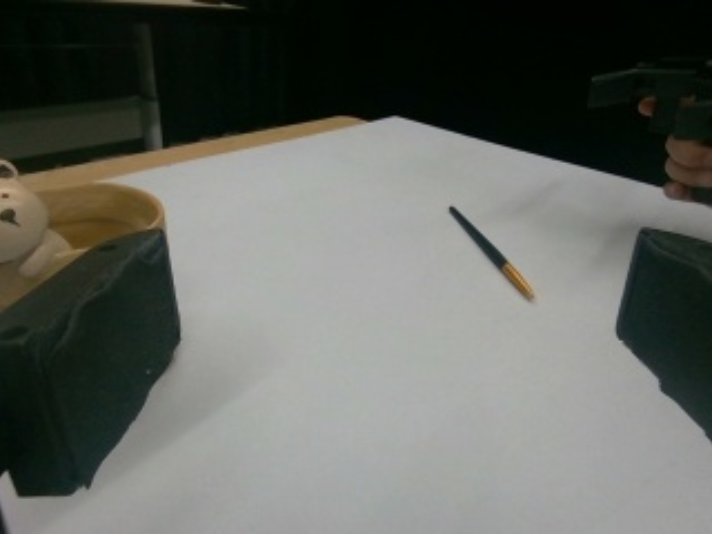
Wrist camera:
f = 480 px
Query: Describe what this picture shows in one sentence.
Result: A gripper's two dark jaws reach over a white-topped table holding a pen and a tan container with a white animal figure, while a hand holds a dark device at the right.
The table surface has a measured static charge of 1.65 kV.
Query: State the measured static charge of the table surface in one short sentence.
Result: The table surface has a measured static charge of 1.65 kV.
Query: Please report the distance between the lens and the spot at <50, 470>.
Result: Roughly 61 mm.
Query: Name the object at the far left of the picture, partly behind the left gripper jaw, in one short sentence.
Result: It is a tan, cup-like container with a white animal figure on it.
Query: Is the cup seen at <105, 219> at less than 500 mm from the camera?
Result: yes
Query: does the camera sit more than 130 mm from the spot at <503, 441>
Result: yes
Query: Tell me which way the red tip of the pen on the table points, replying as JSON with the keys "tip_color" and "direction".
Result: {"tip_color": "gold, not red", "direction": "toward the lower right"}
